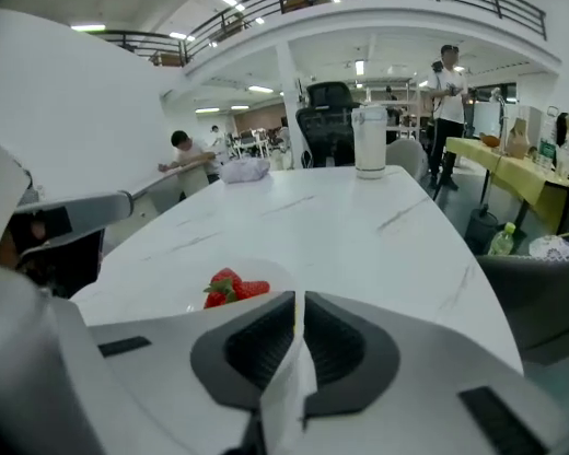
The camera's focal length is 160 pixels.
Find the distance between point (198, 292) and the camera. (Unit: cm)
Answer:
19.7 cm
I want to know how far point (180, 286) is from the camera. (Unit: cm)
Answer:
21.1 cm
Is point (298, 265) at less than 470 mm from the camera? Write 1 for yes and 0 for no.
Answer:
1
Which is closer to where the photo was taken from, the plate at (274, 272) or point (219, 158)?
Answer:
The plate at (274, 272)
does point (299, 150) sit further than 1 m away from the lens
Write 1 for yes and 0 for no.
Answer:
1
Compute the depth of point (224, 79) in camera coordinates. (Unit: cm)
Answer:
305.0 cm
